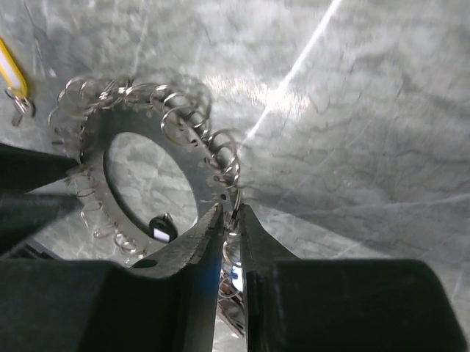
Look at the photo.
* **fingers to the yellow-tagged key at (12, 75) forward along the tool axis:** 10.9 cm
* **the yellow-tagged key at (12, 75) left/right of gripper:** Left
